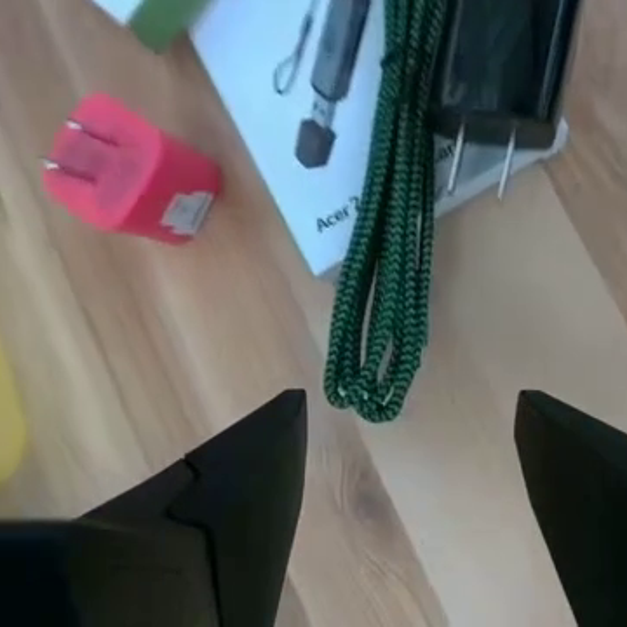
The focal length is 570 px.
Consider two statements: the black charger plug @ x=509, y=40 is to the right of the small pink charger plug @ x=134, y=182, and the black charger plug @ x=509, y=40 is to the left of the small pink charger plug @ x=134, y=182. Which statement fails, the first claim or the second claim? the second claim
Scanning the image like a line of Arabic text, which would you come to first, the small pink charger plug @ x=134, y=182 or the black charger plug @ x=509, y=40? the black charger plug
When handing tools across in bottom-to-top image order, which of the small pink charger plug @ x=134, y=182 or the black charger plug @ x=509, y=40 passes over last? the black charger plug
